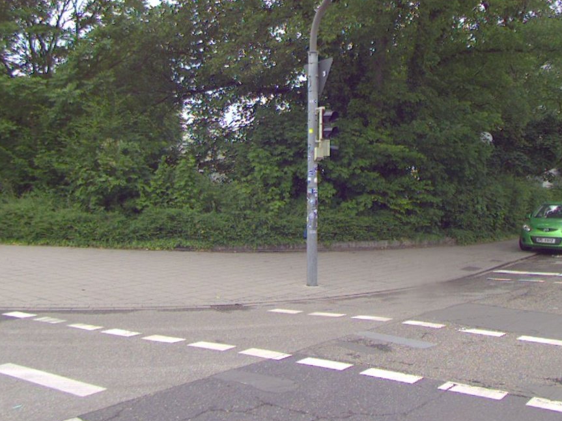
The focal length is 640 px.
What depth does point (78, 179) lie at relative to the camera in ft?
56.6

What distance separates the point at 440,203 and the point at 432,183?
6.29 feet

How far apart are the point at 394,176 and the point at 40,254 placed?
1046 centimetres

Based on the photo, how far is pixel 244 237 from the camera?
673 inches

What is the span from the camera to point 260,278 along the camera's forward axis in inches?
461

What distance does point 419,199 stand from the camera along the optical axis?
795 inches

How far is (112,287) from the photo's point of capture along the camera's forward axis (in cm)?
1021

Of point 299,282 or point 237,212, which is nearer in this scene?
point 299,282

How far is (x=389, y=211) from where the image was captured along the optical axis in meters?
19.2

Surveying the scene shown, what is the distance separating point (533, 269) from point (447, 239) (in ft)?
21.9

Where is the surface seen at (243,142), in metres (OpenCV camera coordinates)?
(-1.17, -2.05, 19.96)

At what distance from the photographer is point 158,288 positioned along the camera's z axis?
34.0ft

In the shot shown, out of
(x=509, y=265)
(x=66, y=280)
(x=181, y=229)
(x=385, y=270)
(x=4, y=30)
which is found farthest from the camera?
(x=4, y=30)

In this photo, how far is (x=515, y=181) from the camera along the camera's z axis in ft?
82.8

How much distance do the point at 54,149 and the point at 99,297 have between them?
1105 centimetres

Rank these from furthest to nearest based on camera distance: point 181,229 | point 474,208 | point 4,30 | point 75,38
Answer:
1. point 4,30
2. point 474,208
3. point 75,38
4. point 181,229

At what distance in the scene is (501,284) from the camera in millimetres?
11642

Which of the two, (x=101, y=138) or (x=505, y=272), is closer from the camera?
(x=505, y=272)

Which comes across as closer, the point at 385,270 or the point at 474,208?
the point at 385,270

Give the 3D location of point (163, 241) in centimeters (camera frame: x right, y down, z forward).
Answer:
(-308, 76, 1678)

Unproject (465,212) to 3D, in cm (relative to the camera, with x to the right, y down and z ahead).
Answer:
(611, 6, 2150)

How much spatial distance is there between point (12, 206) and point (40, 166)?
196 cm

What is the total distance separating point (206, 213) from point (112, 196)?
288cm
